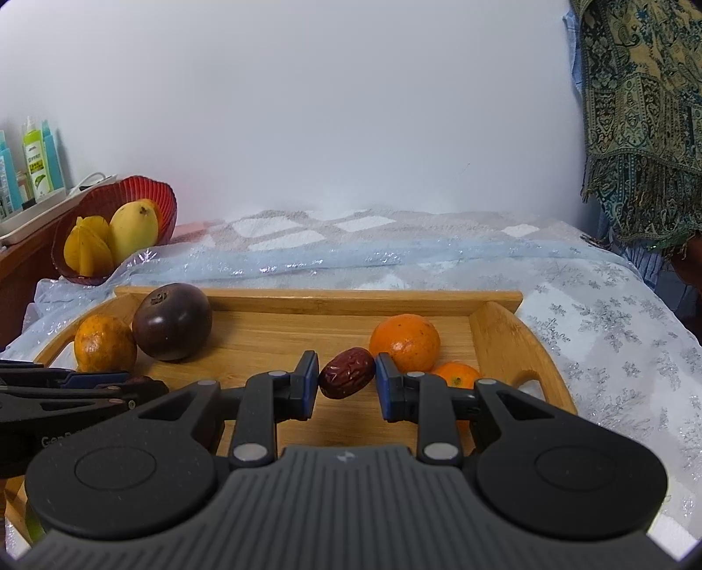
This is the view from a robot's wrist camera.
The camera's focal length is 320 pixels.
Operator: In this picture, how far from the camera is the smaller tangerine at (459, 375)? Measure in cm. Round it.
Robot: 16
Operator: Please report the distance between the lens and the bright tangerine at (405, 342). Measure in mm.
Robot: 179
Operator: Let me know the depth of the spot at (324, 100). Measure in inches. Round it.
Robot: 19
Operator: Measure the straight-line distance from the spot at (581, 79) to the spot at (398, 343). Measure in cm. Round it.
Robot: 58
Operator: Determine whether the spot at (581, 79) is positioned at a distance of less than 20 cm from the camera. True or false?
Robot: False.
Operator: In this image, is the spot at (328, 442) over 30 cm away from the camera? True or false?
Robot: False.
